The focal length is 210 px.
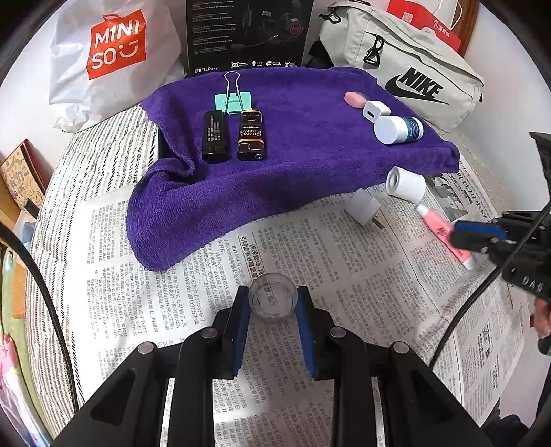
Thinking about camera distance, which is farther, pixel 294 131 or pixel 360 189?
pixel 294 131

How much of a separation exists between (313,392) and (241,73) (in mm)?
337

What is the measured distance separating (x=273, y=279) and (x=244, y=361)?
0.177 ft

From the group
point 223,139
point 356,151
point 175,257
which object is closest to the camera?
point 175,257

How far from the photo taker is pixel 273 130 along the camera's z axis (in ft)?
0.647

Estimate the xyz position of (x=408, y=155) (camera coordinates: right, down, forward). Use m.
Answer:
(0.131, -0.080, 0.160)

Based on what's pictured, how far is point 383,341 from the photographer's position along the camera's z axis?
11.4 centimetres

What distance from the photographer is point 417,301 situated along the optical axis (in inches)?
5.10

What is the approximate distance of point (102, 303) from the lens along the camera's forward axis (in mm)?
109

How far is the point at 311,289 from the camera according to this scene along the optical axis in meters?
0.132

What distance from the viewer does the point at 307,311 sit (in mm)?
93

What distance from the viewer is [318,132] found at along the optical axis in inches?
8.02

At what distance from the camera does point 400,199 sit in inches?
7.00

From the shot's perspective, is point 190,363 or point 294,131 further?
point 294,131

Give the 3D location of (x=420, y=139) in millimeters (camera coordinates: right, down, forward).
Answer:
(211, -142, 223)

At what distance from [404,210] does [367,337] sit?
12.5cm

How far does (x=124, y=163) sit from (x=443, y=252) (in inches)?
13.14

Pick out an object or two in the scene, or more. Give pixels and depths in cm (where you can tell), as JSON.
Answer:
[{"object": "Miniso bag", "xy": [114, 58]}, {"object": "small clear cup", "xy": [273, 301]}, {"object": "Nike bag", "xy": [413, 72]}, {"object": "purple towel", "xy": [303, 165], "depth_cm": 13.2}, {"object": "newspaper", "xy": [344, 275], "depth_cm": 13.8}, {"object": "black box", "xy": [248, 31]}]
